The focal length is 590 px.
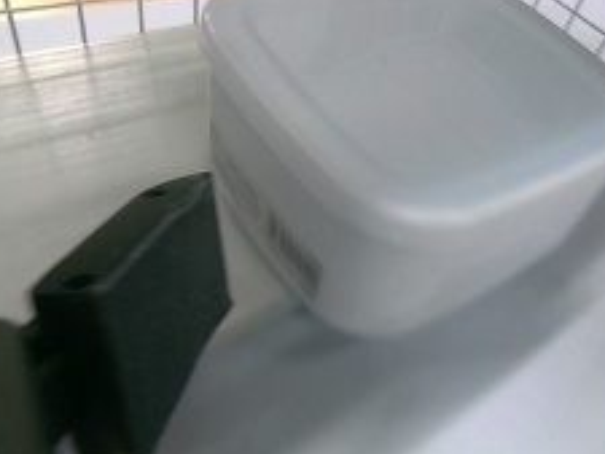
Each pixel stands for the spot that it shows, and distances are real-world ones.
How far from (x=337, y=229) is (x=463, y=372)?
0.279ft

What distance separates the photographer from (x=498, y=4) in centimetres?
21.0

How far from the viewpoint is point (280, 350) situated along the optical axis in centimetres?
19.7

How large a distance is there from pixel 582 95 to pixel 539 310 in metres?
0.086

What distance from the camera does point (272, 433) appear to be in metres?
0.178

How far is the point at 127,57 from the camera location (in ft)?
0.875

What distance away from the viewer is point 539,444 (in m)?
0.183

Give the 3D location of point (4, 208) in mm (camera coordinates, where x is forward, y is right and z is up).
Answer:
(204, -94, 6)

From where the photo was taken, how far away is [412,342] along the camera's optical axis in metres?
0.205

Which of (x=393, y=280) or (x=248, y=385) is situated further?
(x=248, y=385)

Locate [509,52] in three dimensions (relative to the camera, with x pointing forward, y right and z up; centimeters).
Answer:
(19.6, 7.3, 6.1)

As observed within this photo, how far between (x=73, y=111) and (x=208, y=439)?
13.7 cm

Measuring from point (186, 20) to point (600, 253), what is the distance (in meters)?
0.230

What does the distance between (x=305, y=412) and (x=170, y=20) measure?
208 millimetres

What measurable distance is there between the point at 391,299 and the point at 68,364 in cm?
10.6

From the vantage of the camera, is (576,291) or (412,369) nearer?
(412,369)

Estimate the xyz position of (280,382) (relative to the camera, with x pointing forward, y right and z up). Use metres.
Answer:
(0.189, -0.006, -0.050)

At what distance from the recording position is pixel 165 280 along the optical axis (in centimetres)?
8.8

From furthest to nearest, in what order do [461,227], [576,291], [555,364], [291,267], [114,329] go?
[576,291]
[555,364]
[291,267]
[461,227]
[114,329]

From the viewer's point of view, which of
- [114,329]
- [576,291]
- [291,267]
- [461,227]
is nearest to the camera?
[114,329]

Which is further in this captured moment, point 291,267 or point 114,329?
point 291,267

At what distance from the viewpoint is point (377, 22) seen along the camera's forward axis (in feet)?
0.652

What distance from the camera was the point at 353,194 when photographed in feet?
0.460
